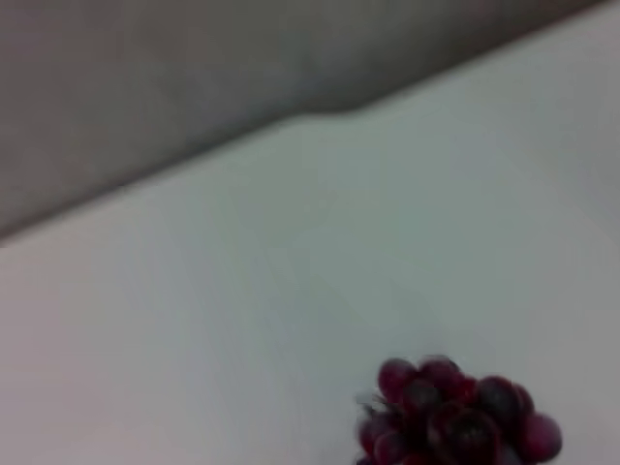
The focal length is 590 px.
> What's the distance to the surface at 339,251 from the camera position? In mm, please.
376 mm
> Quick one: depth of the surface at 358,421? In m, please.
0.311 m
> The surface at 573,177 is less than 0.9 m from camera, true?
Yep
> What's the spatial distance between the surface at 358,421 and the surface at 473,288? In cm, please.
10.1 cm
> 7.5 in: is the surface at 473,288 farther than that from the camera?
Yep
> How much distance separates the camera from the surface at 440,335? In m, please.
0.330 m
